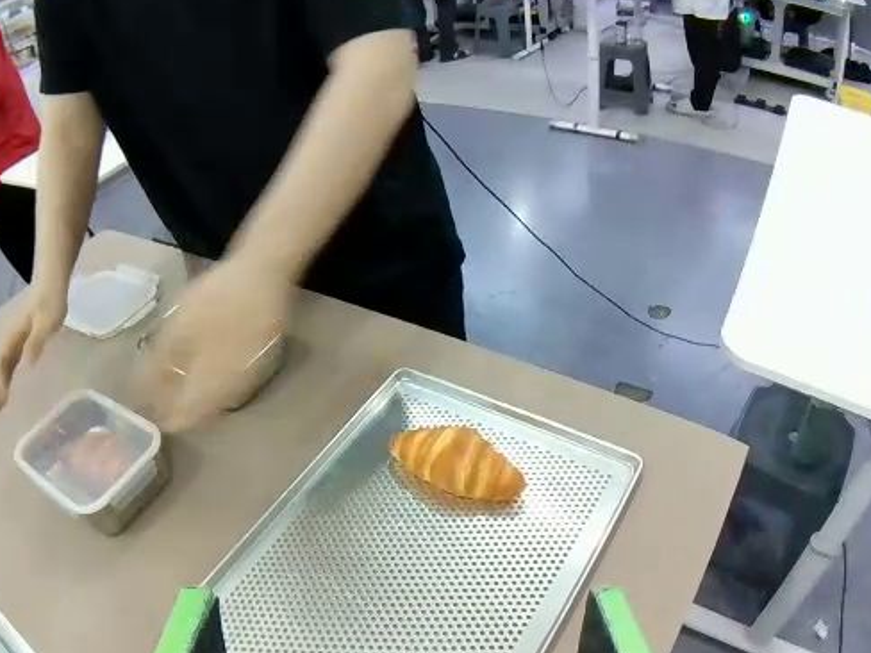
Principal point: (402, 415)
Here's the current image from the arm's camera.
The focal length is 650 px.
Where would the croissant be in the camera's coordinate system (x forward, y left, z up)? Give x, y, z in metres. (0.620, -0.045, -0.038)
